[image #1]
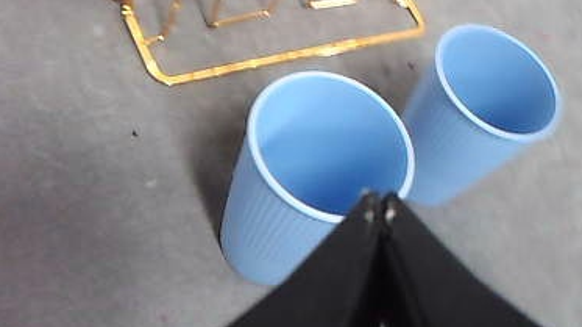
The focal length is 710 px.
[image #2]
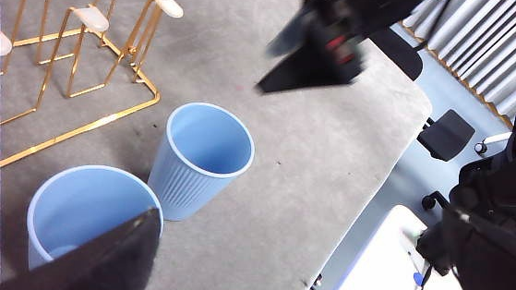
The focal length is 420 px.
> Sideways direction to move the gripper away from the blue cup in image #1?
left
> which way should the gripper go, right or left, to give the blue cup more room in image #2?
right
